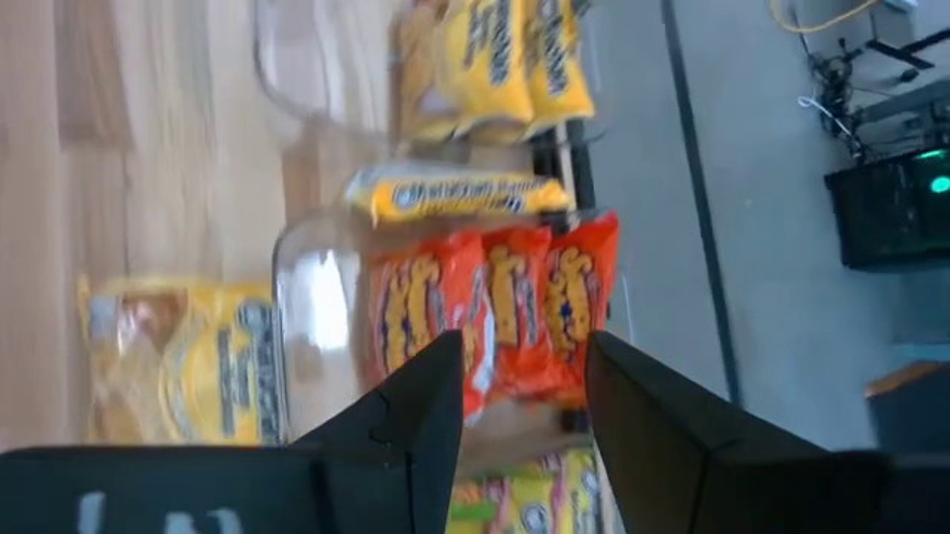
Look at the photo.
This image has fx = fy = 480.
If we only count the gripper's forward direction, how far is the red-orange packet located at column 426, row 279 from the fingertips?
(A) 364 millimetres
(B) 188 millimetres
B
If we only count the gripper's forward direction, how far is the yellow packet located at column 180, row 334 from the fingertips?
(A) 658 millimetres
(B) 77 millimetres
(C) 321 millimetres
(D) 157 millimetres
D
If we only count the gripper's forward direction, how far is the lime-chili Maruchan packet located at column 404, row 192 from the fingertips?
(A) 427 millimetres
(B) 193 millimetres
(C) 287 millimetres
B
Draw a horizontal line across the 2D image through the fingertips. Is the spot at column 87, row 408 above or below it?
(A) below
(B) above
A
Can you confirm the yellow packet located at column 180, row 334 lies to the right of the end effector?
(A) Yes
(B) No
B
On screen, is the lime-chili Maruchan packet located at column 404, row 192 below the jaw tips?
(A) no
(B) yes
A
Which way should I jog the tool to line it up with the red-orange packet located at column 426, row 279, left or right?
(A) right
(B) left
B
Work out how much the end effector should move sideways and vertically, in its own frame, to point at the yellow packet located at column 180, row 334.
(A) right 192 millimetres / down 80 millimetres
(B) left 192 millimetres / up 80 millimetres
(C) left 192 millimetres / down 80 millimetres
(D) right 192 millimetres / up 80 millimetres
C
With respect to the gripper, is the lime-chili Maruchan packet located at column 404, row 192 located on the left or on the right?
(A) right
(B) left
B
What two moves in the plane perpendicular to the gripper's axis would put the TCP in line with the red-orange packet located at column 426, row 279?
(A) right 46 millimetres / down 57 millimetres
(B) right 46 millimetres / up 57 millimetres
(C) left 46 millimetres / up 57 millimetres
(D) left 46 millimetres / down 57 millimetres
D
